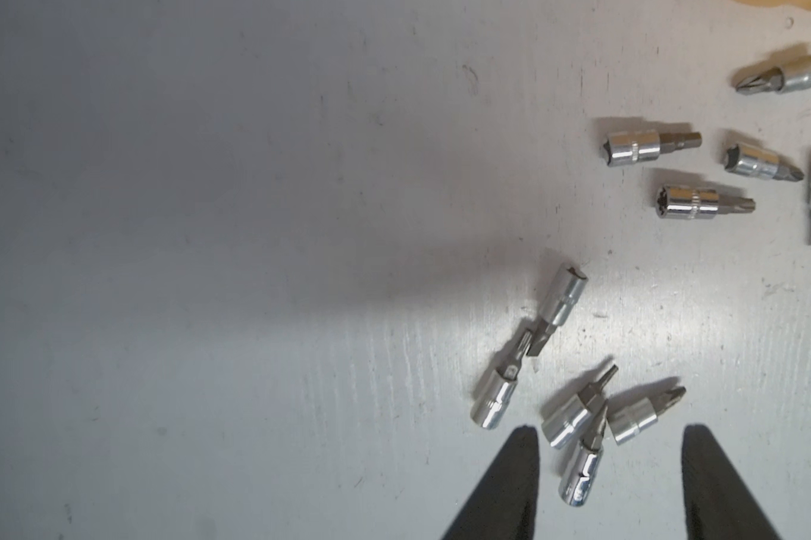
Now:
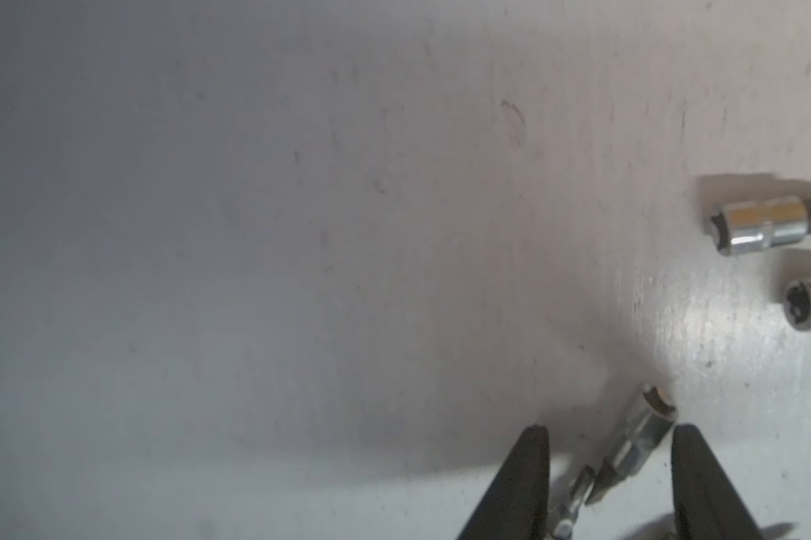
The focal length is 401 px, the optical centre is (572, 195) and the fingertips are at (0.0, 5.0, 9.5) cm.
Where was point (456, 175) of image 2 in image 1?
[432, 114]
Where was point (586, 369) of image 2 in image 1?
[524, 255]
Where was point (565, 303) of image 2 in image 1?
[508, 206]
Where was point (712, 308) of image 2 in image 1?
[609, 210]
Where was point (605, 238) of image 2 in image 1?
[534, 159]
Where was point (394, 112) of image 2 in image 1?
[390, 70]
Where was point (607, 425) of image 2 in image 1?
[540, 298]
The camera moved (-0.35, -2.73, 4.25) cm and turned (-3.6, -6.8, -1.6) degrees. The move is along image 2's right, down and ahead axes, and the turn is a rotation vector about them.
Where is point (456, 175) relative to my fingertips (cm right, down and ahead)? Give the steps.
In image 1: (432, 114)
Lens distortion: small, but non-square pixels can throw off triangulation
Estimated depth: about 8.1 cm
Right of the camera = (x - centre x) * depth / focal length = (456 - 572) * 8.1 / 401 = -2.3 cm
Down from the camera = (y - centre y) * depth / focal length = (175 - 195) * 8.1 / 401 = -0.4 cm
From the fingertips = (right, down, depth) - fingertips = (-2.3, -0.4, 8.1) - (0.0, 5.0, 9.5) = (-2.3, -5.4, -1.4) cm
Between the fingers? no
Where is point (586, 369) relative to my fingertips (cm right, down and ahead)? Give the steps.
In image 1: (524, 255)
Lens distortion: small
Without the rotation = (524, 255) rotated by (3.6, 6.8, 1.6) degrees = (571, 228)
Disparity in y = 228 - 369 = -141 px
Pixels from centre = 228 - 195 = 33 px
Depth = (focal length * move down - pixels from centre * move ahead) / disparity = (401 * (-2.73) - 33 * 4.25) / (-141) = (-1094.73 - 140.25) / (-141) = -1234.98 / (-141) = 8.8 cm
Right of the camera: about 0.3 cm
Down from the camera: about 3.5 cm
From the fingertips = (right, down, depth) - fingertips = (0.3, 3.5, 8.8) - (0.0, 5.0, 9.5) = (0.3, -1.5, -0.7) cm
Between the fingers? maybe
